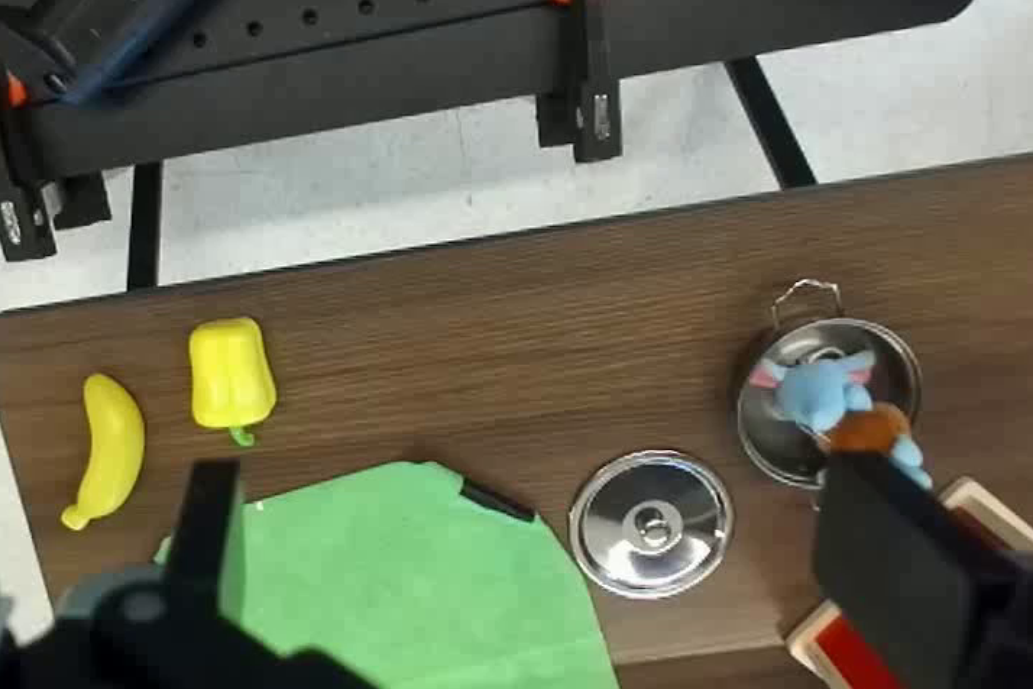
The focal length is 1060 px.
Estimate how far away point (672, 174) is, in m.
1.256
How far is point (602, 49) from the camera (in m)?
0.489
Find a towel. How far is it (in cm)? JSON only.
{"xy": [414, 581], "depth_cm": 64.1}
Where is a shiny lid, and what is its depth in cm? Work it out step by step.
Position in the image: (650, 526)
Edge pixels: (569, 525), (731, 525)
Size in pixels = 731 - 569 = 162 px
Physical size ≈ 9.6 cm
Distance = focal length * physical size / size in pixels = 1060 * 9.6 / 162 = 62.8 cm
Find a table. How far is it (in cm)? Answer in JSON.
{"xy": [472, 333], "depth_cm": 60.0}
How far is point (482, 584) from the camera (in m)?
0.638
